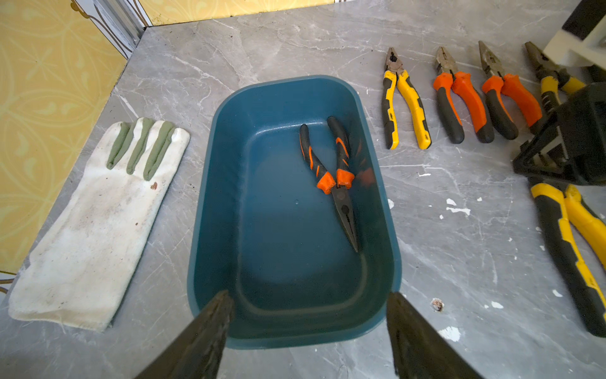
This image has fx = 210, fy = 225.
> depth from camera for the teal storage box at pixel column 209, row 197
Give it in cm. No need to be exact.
20
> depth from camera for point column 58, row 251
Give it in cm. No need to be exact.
25
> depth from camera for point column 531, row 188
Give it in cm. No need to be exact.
22
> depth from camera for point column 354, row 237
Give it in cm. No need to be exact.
22
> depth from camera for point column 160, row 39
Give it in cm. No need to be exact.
45
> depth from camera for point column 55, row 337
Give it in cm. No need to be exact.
22
